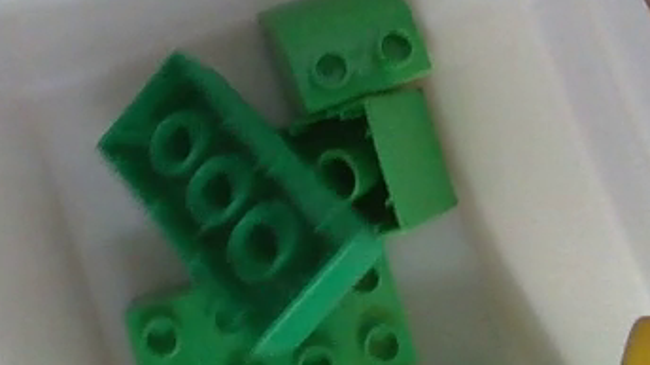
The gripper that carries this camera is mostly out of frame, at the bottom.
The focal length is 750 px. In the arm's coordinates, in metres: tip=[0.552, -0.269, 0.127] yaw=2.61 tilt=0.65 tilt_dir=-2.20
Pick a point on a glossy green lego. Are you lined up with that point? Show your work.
Glossy green lego: at (346, 44)
Where the gripper would land if lowered straight down: (232, 304)
Gap right in the picture ≈ 0.027 m
Gap up in the picture ≈ 0.057 m
Picture right, in the arm's axes = (cos(yaw), sin(yaw)) = (cos(2.61), sin(2.61)) = (-0.862, 0.507)
Picture up, in the arm's axes = (-sin(yaw), cos(yaw)) = (-0.507, -0.862)
Move = gap right × picture right + gap up × picture up = 0.027 × (-0.862, 0.507) + 0.057 × (-0.507, -0.862) = (-0.052, -0.035) m
Target = tip + move = (0.552, -0.269) + (-0.052, -0.035) = (0.500, -0.304) m
Length of the move = √((-0.052)² + (-0.035)²) = 0.063 m
Lined up (within 0.02 m)? 0.063 ≥ 0.02, so no
